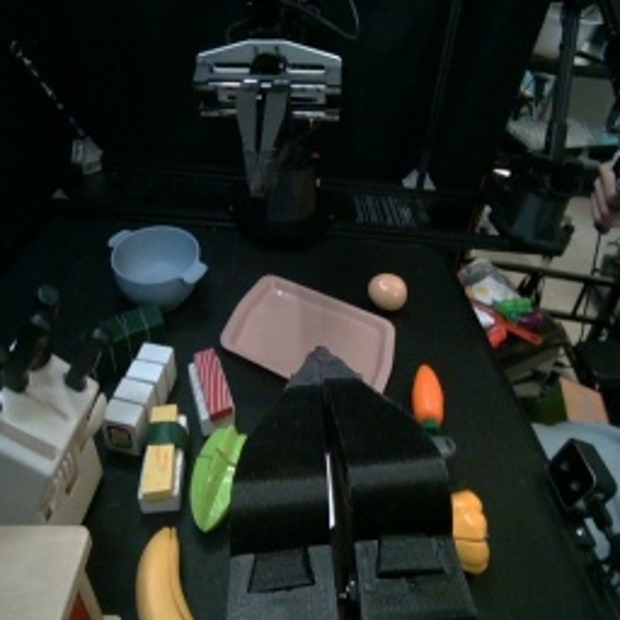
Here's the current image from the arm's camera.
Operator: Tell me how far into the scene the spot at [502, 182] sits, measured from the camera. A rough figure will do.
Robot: I'd say 80 centimetres.
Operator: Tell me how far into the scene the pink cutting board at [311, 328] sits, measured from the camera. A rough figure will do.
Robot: I'd say 51 centimetres.
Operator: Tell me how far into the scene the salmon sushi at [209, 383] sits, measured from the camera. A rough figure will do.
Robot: I'd say 40 centimetres.
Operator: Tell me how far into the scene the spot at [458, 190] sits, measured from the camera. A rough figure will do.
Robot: I'd say 85 centimetres.
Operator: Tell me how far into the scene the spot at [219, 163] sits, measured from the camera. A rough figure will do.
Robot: I'd say 80 centimetres.
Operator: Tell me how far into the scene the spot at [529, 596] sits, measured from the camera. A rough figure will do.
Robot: I'd say 33 centimetres.
